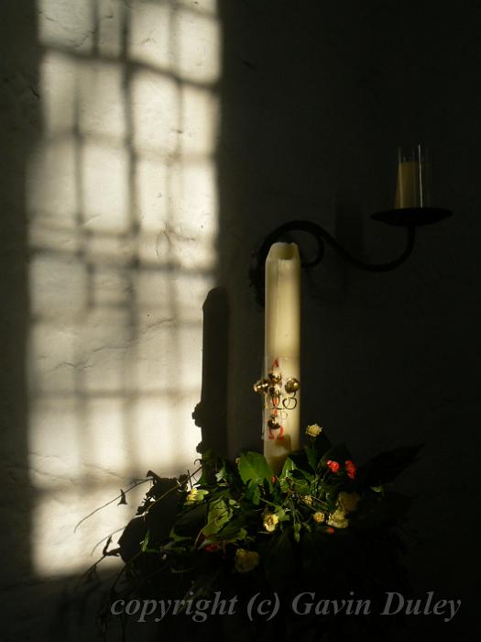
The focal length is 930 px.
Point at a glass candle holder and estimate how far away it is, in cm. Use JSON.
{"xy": [413, 177], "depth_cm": 198.3}
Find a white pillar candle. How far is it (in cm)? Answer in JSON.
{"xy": [281, 353], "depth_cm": 188.4}
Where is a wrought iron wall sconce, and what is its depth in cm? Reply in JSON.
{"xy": [327, 238], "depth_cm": 209.6}
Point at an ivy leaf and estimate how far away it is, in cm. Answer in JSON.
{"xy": [255, 469], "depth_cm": 182.2}
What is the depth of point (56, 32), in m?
1.892
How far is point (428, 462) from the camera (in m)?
2.419
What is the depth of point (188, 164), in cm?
203.8
